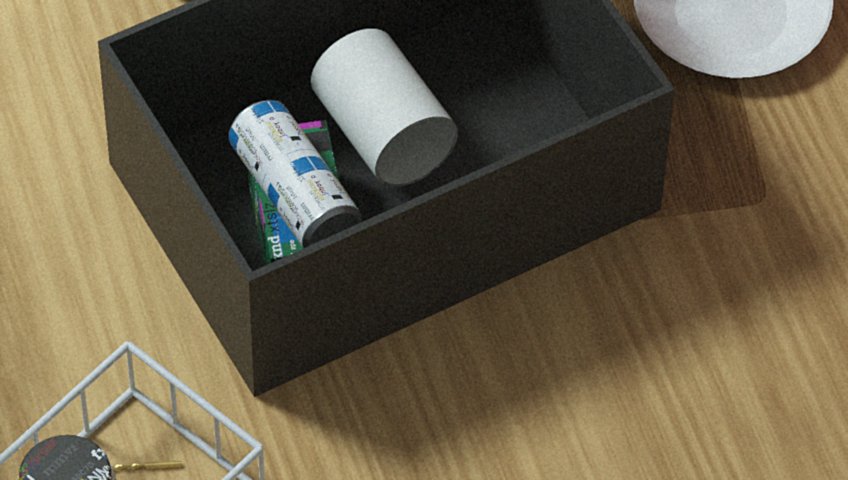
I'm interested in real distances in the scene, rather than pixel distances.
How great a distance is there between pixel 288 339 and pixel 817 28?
1.841ft

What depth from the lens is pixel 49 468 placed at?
2794mm

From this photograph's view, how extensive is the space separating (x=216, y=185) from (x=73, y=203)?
4.69 inches

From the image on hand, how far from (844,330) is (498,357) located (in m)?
0.28

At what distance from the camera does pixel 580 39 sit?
3099mm

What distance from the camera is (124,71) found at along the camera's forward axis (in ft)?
9.76

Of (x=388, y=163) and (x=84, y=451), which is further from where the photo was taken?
(x=388, y=163)

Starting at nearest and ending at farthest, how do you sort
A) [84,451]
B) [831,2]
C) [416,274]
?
1. [84,451]
2. [416,274]
3. [831,2]

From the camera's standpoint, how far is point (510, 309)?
3057 mm

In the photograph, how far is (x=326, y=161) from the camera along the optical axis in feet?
9.98

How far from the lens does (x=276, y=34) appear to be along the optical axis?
3099mm

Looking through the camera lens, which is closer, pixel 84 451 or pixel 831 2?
pixel 84 451

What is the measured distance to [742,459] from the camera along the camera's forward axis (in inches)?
117.36

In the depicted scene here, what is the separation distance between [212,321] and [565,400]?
291 millimetres

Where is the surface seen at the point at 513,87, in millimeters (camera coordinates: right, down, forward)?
(76, -129, 3176)

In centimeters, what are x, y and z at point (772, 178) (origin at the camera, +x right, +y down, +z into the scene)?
(29.1, -5.1, 313.2)

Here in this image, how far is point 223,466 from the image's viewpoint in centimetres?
296.5
